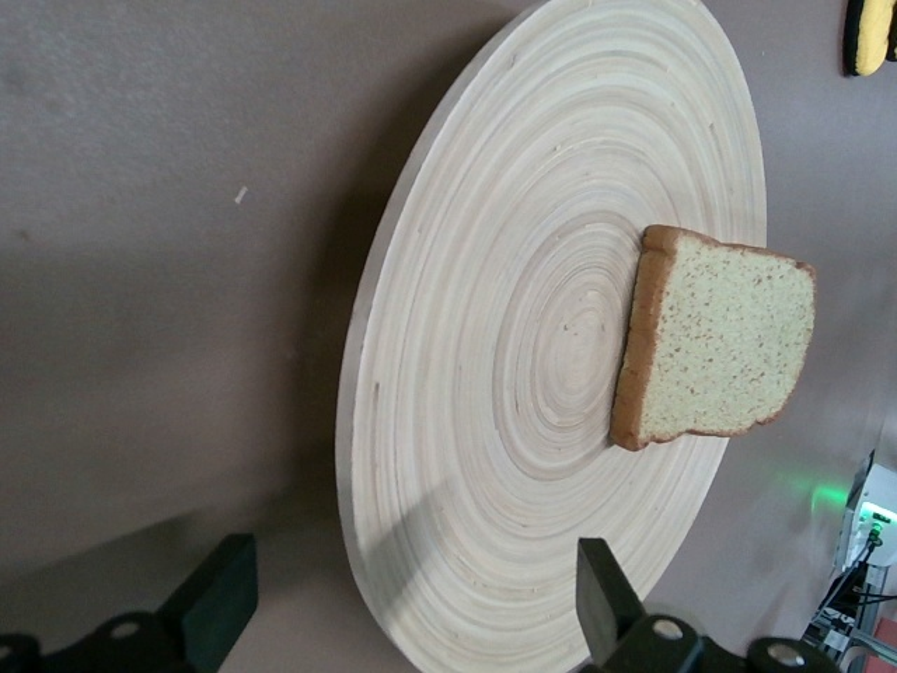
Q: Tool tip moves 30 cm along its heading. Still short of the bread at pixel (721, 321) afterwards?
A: no
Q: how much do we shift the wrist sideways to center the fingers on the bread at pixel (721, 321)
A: Maybe 15.5 cm right.
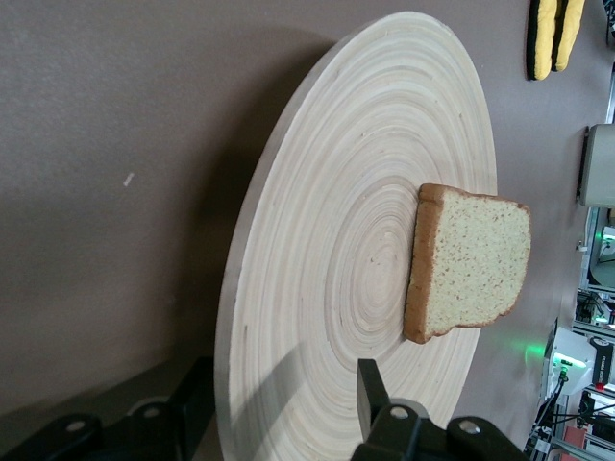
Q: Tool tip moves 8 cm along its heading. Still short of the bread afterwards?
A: yes
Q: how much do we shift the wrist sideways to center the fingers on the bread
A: Maybe 13.4 cm right.
